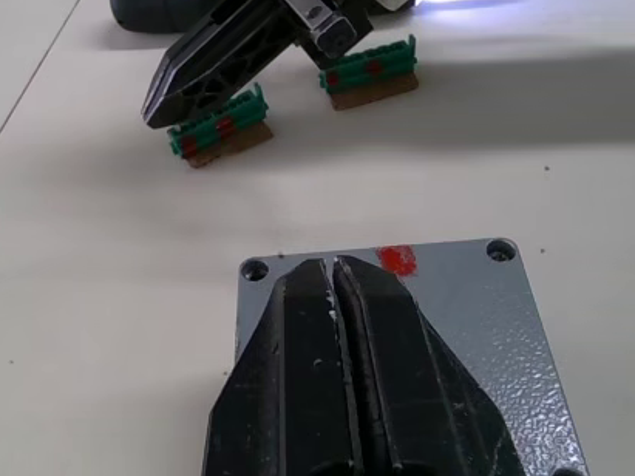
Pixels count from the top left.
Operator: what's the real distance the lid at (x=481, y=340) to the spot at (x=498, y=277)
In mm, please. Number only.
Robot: 21
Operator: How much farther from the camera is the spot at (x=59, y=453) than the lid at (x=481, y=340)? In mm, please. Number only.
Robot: 46
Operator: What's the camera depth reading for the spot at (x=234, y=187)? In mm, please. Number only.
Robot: 268
